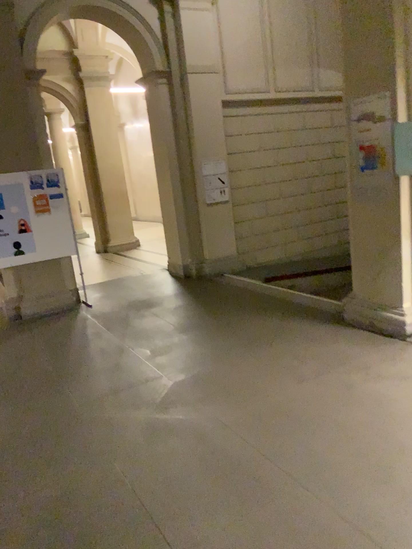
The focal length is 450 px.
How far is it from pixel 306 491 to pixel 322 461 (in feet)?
0.85

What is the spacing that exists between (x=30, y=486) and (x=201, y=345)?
6.96 ft

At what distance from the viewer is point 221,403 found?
10.7 feet

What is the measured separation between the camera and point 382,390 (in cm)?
318

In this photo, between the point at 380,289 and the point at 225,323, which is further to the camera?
the point at 225,323

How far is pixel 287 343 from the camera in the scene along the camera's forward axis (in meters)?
4.23

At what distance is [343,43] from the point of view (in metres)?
4.00

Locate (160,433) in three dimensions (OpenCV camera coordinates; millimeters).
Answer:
(-288, 1078, 2975)

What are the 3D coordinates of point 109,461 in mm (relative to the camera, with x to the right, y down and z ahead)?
(-575, 1159, 2736)

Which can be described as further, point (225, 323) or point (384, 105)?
point (225, 323)

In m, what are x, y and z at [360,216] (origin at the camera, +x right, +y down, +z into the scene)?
(1.45, -0.48, 4.25)

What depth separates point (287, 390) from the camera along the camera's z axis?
3334 mm

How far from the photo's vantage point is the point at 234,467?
8.29 ft

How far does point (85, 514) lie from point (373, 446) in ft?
5.25

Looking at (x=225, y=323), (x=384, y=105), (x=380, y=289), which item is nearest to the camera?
(x=384, y=105)

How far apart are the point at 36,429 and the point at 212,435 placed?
4.26 feet

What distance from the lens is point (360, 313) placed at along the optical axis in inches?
174

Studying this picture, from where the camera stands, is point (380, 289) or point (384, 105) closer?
point (384, 105)

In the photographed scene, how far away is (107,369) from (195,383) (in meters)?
0.95

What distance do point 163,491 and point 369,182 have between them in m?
3.05

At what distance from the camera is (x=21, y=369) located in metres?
4.36

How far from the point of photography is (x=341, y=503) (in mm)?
2166

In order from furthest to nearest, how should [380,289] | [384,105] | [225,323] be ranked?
[225,323]
[380,289]
[384,105]
